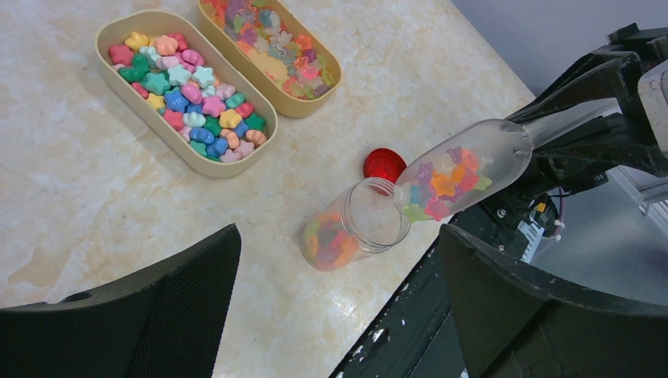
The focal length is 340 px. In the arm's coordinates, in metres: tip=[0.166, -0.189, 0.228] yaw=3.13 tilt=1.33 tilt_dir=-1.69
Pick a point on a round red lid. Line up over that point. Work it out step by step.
Round red lid: pixel (384, 164)
Where the gripper would land: (253, 296)
Offset right in the picture ≈ 0.154 m
Offset up in the picture ≈ 0.178 m
Picture right, in the arm's axes = (cos(yaw), sin(yaw)) = (cos(3.13), sin(3.13)) = (-1.000, 0.012)
Picture up, in the arm's axes = (-sin(yaw), cos(yaw)) = (-0.012, -1.000)
Move = offset right × picture right + offset up × picture up = 0.154 × (-1.000, 0.012) + 0.178 × (-0.012, -1.000) = (-0.156, -0.176) m
Goal = tip + move = (0.166, -0.189) + (-0.156, -0.176) = (0.010, -0.365) m
Length of the move = √((-0.156)² + (-0.176)²) = 0.235 m
Lined up before moving (within 0.02 m)? 0.235 ≥ 0.02, so no
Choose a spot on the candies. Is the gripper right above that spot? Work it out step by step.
Candies: pixel (189, 94)
Where the gripper would land: (253, 296)
Offset right in the picture ≈ -0.091 m
Offset up in the picture ≈ 0.187 m
Picture right, in the arm's axes = (cos(yaw), sin(yaw)) = (cos(3.13), sin(3.13)) = (-1.000, 0.012)
Picture up, in the arm's axes = (-sin(yaw), cos(yaw)) = (-0.012, -1.000)
Move = offset right × picture right + offset up × picture up = -0.091 × (-1.000, 0.012) + 0.187 × (-0.012, -1.000) = (0.089, -0.188) m
Goal = tip + move = (0.166, -0.189) + (0.089, -0.188) = (0.255, -0.377) m
Length of the move = √(0.089² + (-0.188)²) = 0.208 m
Lined up (within 0.02 m)? 0.208 ≥ 0.02, so no
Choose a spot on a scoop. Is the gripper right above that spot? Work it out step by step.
Scoop: pixel (473, 161)
Where the gripper would land: (253, 296)
Offset right in the picture ≈ 0.127 m
Offset up in the picture ≈ 0.083 m
Picture right, in the arm's axes = (cos(yaw), sin(yaw)) = (cos(3.13), sin(3.13)) = (-1.000, 0.012)
Picture up, in the arm's axes = (-sin(yaw), cos(yaw)) = (-0.012, -1.000)
Move = offset right × picture right + offset up × picture up = 0.127 × (-1.000, 0.012) + 0.083 × (-0.012, -1.000) = (-0.128, -0.081) m
Goal = tip + move = (0.166, -0.189) + (-0.128, -0.081) = (0.038, -0.270) m
Length of the move = √((-0.128)² + (-0.081)²) = 0.151 m
Lined up (within 0.02 m)? 0.151 ≥ 0.02, so no
